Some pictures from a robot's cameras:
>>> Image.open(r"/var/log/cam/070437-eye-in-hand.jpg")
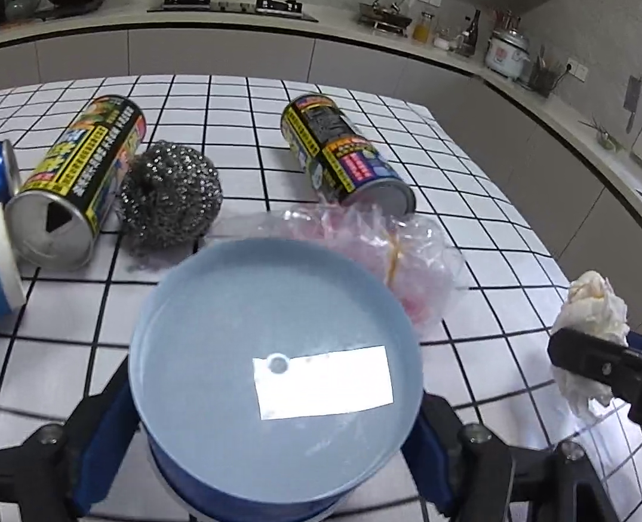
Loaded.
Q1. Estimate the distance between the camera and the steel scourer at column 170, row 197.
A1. Roughly 6.8 inches from the viewpoint.

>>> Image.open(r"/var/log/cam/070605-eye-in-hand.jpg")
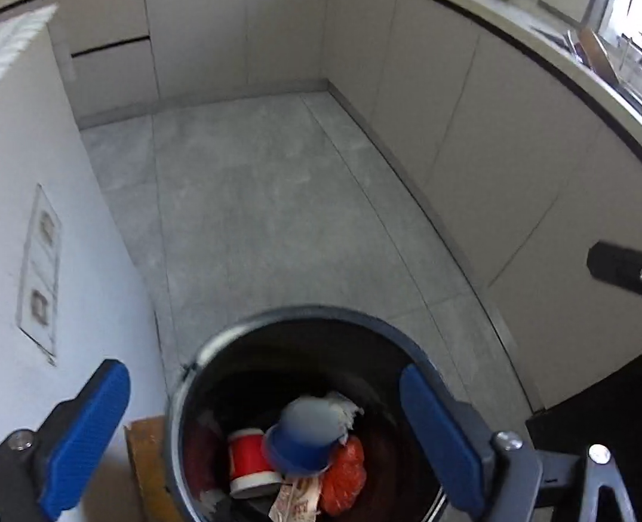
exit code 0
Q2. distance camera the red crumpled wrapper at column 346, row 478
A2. Its depth is about 15.8 inches.

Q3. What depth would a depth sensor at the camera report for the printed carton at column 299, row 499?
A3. Close to 15.1 inches.

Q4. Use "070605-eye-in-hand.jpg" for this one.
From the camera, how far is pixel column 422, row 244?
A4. Its depth is about 52.4 inches.

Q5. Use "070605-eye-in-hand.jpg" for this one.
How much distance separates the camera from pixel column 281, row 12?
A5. 55.5 inches from the camera.

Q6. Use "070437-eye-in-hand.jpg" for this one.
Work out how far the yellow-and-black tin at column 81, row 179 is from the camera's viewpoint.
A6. The camera is 6.2 inches from the yellow-and-black tin at column 81, row 179.

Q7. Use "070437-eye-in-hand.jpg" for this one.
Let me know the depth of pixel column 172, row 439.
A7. Depth: 2.7 inches.

